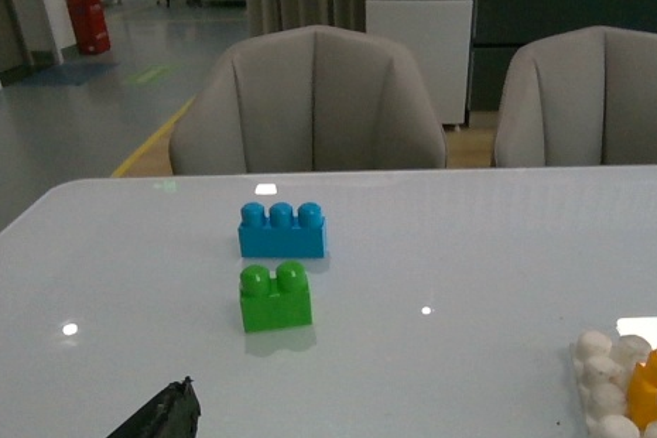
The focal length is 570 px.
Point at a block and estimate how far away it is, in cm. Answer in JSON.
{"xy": [279, 235], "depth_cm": 62.1}
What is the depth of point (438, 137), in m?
0.945
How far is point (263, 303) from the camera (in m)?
0.511
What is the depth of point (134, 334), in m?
0.534
